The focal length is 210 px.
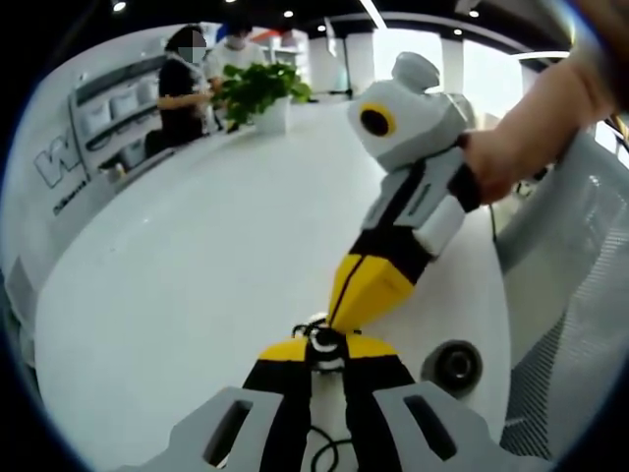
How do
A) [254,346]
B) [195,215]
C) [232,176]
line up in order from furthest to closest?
[232,176] → [195,215] → [254,346]

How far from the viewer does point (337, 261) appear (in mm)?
195

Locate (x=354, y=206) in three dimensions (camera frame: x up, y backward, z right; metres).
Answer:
(0.046, -0.261, 0.040)

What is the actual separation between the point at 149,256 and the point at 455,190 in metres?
0.358

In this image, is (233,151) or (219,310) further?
(233,151)

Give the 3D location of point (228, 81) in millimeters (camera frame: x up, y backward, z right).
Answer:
(563, -516, -329)

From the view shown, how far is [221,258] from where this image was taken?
213mm

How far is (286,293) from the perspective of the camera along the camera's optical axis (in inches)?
6.81

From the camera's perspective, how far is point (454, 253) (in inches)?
7.28

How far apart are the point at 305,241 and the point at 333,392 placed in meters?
0.149

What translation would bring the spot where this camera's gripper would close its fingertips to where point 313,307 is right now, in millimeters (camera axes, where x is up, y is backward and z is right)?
(7, -45, -11)

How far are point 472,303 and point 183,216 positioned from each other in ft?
1.344

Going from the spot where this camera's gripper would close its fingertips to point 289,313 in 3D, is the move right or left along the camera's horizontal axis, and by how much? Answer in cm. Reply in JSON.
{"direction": "left", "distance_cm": 3.0}

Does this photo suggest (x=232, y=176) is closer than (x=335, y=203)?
No

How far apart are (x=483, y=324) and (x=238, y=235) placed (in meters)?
0.271

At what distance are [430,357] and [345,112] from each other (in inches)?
42.91

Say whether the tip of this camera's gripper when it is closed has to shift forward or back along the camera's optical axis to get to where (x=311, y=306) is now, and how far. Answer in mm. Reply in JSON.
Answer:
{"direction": "forward", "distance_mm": 46}

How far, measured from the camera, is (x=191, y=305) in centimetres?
16.8

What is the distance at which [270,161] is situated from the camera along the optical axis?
1.397ft

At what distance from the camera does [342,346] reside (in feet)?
0.369

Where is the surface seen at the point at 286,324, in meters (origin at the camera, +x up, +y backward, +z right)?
(-0.064, -0.151, -0.028)

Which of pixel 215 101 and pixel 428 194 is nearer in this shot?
pixel 428 194

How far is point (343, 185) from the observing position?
304 mm

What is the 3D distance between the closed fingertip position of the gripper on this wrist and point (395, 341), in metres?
0.053

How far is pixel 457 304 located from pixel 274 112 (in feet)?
2.451

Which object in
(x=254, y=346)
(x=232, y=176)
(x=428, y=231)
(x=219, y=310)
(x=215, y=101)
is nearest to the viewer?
(x=428, y=231)

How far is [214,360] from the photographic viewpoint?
128mm
